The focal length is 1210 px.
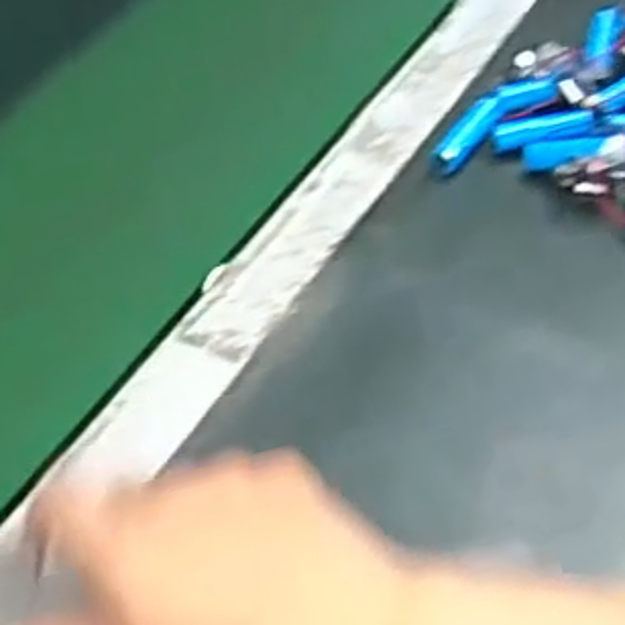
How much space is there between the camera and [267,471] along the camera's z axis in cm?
37.6

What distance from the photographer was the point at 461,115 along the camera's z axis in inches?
24.76

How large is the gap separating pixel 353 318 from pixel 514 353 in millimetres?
75

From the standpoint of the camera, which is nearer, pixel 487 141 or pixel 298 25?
pixel 487 141

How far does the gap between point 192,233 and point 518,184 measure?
0.162 m

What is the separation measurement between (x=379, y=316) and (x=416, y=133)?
120 mm

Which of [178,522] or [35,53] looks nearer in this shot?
[178,522]

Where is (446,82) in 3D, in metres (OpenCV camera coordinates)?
(0.073, -0.124, 0.648)

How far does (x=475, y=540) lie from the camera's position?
527 mm

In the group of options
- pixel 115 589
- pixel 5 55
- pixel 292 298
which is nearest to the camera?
pixel 115 589

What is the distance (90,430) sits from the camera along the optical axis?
1.669 feet

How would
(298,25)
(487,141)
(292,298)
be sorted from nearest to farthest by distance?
1. (292,298)
2. (487,141)
3. (298,25)

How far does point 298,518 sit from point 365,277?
8.45 inches

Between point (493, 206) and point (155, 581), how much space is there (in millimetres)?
293

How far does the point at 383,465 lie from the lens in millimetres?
534

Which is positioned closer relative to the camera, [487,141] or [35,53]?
[487,141]

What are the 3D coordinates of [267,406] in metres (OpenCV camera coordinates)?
(-0.019, 0.041, 0.529)

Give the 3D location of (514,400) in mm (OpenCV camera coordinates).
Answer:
(91, 39, 540)

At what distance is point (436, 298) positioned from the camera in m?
0.555

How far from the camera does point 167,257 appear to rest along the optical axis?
58.2cm

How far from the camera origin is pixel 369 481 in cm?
53.2

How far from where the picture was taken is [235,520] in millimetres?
362

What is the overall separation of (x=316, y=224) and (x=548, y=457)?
15.7 cm
